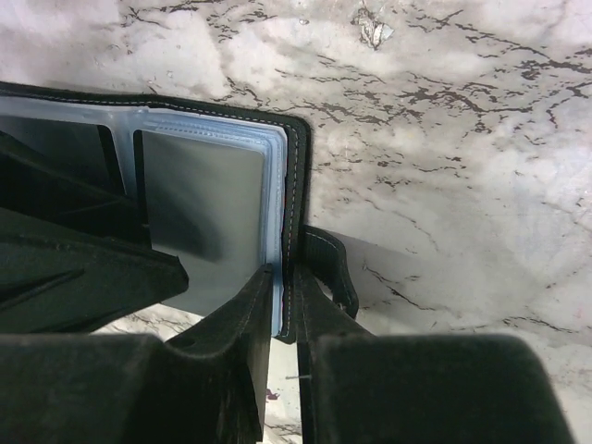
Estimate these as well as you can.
Looking at this photo, what's the depth of pixel 289,383? Answer in cm.
19.0 centimeters
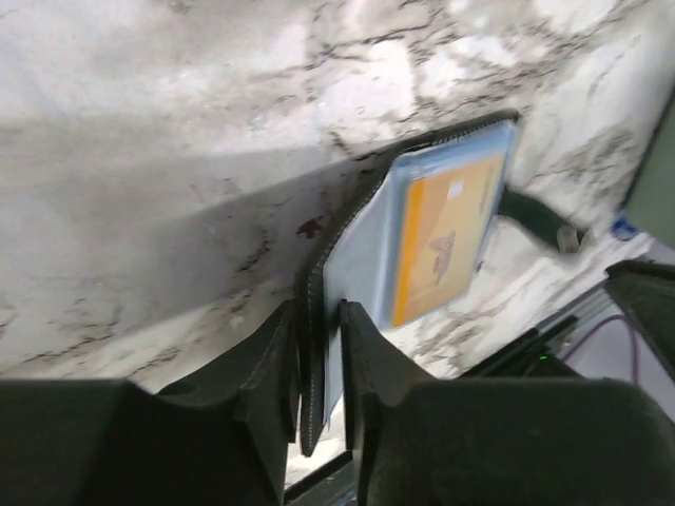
Looking at this photo, what's the depth of pixel 468,28? Answer in cm.
15.4 centimeters
